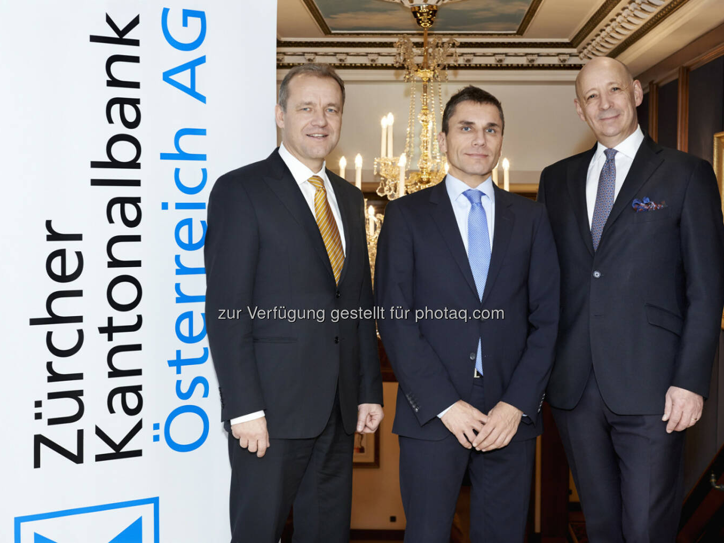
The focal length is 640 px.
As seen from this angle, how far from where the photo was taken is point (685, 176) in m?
1.92

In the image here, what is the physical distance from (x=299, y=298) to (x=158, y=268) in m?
0.53

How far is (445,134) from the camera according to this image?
2.06 metres

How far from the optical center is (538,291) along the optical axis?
1.97m

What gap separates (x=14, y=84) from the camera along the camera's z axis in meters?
1.84

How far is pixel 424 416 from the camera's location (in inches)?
74.4

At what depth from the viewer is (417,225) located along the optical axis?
1983 mm

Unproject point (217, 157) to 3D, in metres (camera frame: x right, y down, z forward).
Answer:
(-0.49, -0.38, 2.13)

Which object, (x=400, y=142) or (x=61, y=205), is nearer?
(x=61, y=205)

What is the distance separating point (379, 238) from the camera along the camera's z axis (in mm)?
2091

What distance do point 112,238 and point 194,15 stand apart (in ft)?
2.53

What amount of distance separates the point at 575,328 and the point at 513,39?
4.60 m

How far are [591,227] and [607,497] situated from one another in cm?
86

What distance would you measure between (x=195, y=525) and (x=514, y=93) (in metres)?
5.44

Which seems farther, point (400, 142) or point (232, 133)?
point (400, 142)

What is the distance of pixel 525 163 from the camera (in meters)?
6.57

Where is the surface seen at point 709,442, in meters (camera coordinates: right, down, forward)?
(2.48, 1.22, 4.50)

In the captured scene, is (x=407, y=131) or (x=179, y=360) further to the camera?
(x=407, y=131)

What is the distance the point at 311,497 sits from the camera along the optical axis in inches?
76.6

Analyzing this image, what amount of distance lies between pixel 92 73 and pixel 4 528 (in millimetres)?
1381

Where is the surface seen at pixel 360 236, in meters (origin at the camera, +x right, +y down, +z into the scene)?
(-0.01, -0.11, 2.05)
